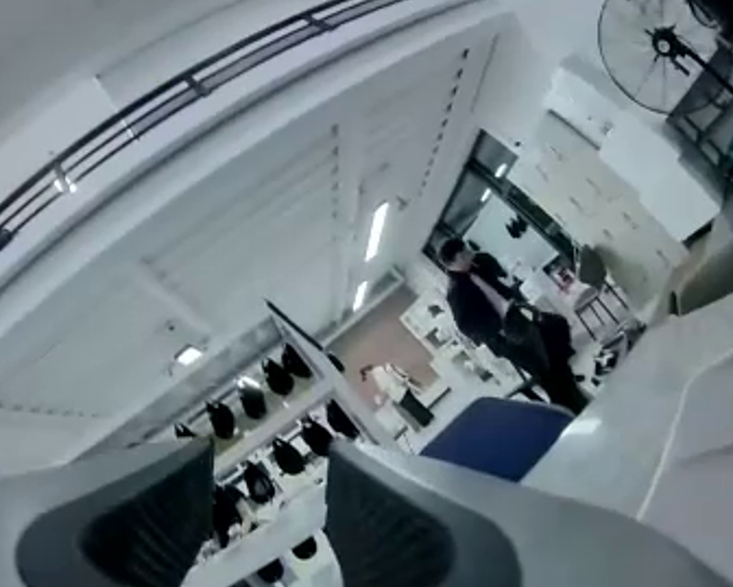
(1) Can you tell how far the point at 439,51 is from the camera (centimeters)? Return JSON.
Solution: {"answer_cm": 229.0}
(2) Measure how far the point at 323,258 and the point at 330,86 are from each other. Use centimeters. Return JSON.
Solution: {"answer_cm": 260.1}
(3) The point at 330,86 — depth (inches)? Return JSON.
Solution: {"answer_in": 74.2}
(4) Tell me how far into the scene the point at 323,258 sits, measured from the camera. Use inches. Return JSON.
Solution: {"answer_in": 169.6}
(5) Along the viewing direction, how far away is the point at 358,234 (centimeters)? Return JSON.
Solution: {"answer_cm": 446.3}
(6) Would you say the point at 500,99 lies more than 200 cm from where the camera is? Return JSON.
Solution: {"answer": true}
